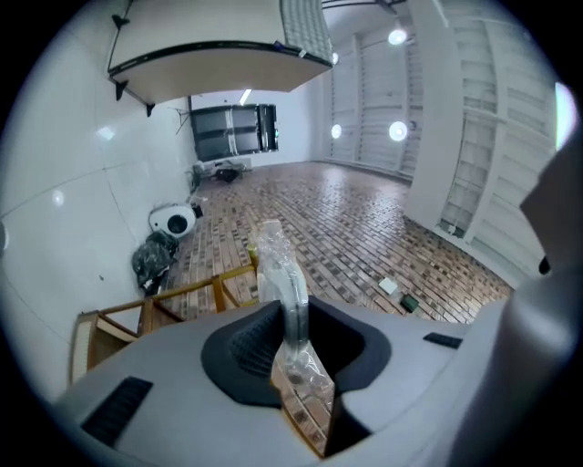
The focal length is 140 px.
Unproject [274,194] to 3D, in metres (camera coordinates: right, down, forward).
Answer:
(-0.280, -0.549, 2.025)

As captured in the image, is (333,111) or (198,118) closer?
(198,118)

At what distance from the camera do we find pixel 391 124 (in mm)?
3174

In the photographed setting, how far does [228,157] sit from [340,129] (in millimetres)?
4470

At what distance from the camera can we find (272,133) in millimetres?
4682

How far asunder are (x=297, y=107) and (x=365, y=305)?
6.505 m

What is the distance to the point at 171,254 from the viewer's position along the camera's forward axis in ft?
2.717

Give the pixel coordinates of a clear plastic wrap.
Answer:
[285, 275]

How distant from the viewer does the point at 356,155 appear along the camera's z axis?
4.793 metres

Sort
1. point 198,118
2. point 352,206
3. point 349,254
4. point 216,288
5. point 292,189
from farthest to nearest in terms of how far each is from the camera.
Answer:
1. point 198,118
2. point 292,189
3. point 352,206
4. point 349,254
5. point 216,288

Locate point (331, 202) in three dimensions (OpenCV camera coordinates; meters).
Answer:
(0.482, -0.358, 1.697)

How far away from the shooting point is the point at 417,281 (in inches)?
26.31

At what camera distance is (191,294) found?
2.209 ft

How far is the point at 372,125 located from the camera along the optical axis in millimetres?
3777

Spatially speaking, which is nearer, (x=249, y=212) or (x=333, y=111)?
(x=249, y=212)

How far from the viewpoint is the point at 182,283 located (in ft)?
2.406

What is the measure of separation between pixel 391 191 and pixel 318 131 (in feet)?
15.776

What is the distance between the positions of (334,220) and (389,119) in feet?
15.553
